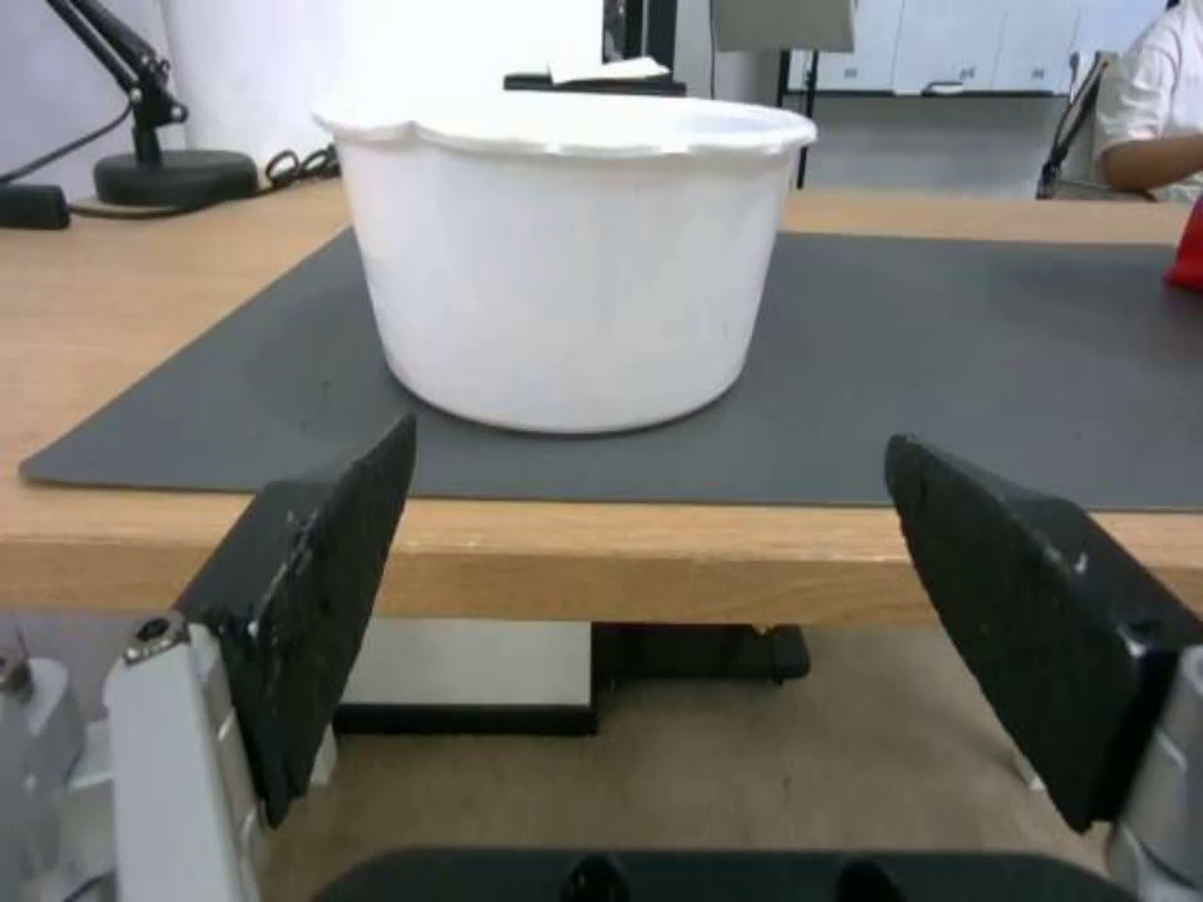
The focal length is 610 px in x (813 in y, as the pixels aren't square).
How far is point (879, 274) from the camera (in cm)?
48.4
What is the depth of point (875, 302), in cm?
42.8
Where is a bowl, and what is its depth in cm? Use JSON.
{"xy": [564, 263], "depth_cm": 23.1}
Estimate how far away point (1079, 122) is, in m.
1.954
